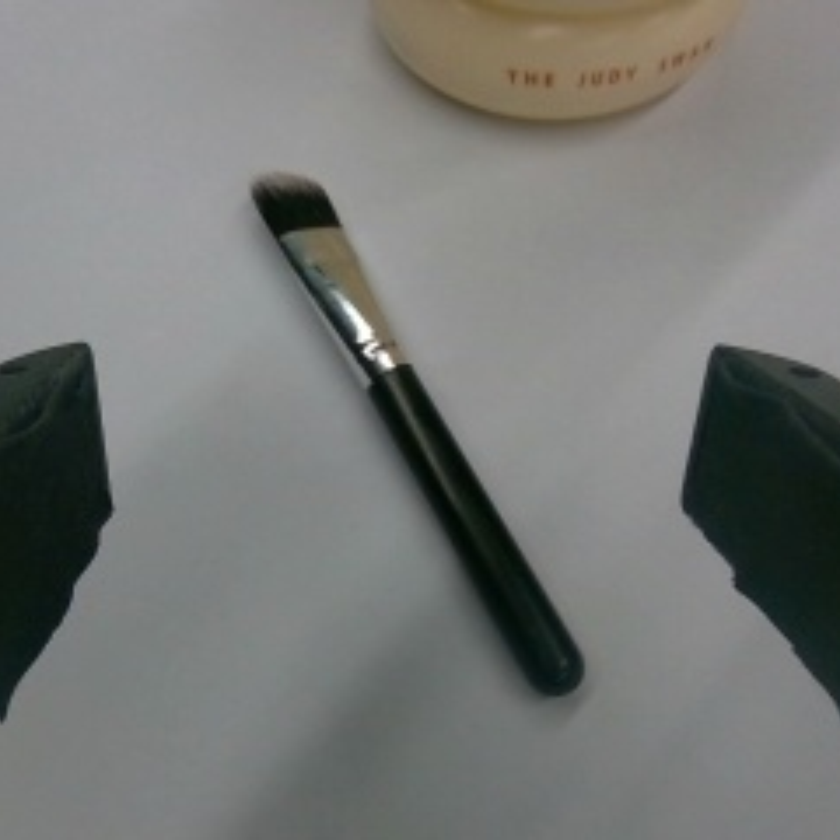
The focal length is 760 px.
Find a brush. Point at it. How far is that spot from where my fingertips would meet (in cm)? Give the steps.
Where the fingertips would meet: at (414, 434), depth ≈ 11.2 cm
Brush: at (418, 435), depth ≈ 16.7 cm
Ahead = object depth - fingertip depth = 16.7 - 11.2 = 5.5 cm
Right of the fingertips ≈ 0.6 cm
Down from the fingertips ≈ 0.1 cm
Total distance = sqrt(ahead^2 + right^2 + down^2) = sqrt(5.5^2 + 0.6^2 + 0.1^2) = 5.5 cm
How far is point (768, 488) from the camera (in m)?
0.09
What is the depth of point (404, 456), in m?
0.17
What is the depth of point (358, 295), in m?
0.18
